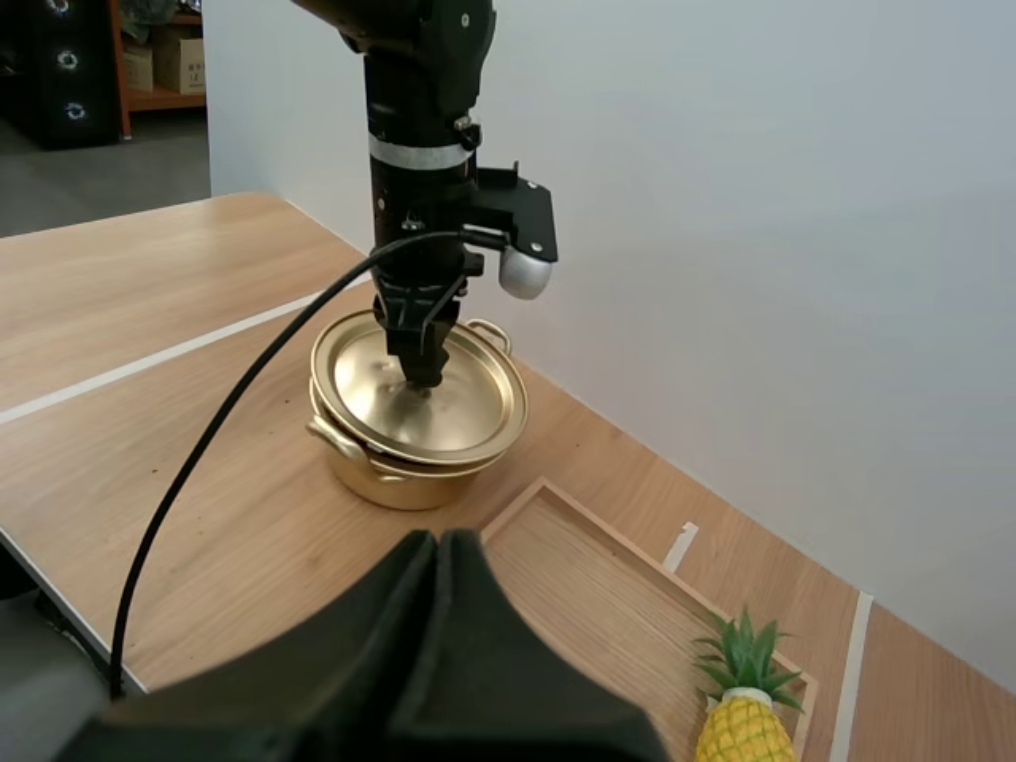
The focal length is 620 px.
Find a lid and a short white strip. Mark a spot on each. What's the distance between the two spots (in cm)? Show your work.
Lid: pixel (467, 419), depth ≈ 47.9 cm
Short white strip: pixel (854, 654), depth ≈ 50.8 cm
Difference across the image ≈ 37.7 cm
Depth difference = 50.8 - 47.9 = 2.9 cm
Distance = √(difference across the image² + depth difference²) = √(37.7² + 2.9²) = 37.8 cm
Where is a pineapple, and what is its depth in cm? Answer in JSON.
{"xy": [742, 731], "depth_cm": 35.9}
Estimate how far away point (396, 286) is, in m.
0.37
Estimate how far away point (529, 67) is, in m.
0.54
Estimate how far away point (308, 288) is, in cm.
67.2
